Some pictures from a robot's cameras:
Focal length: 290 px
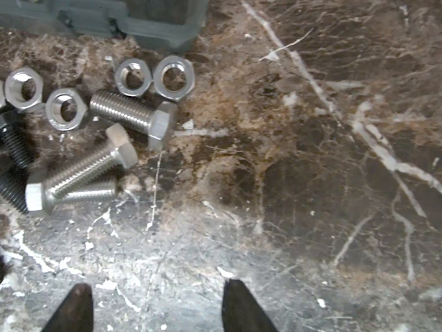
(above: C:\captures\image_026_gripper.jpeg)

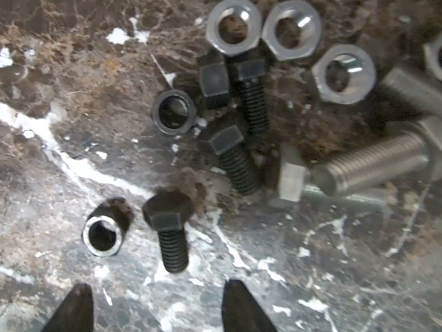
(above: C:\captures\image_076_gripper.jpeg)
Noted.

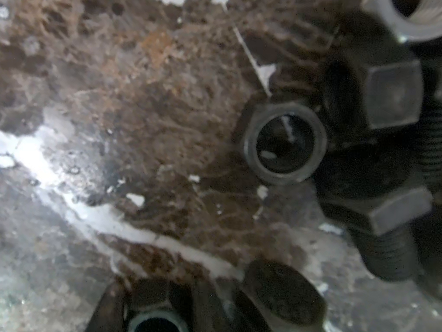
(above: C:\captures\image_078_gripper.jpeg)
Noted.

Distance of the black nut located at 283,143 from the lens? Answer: About 91 mm
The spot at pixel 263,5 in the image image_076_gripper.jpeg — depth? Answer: About 139 mm
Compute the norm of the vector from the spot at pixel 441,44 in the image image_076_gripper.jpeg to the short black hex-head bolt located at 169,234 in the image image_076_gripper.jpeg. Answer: About 138 mm
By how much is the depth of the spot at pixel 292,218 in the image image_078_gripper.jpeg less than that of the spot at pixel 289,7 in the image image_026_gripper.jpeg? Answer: 79 mm
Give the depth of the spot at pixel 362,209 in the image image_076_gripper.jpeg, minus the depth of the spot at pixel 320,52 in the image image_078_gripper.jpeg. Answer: 62 mm
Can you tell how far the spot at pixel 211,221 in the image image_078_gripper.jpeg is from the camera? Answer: About 95 mm
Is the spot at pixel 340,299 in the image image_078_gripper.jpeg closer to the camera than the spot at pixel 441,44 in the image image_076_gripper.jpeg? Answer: Yes
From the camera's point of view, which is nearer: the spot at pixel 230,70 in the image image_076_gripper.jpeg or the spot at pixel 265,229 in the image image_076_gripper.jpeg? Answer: The spot at pixel 230,70 in the image image_076_gripper.jpeg
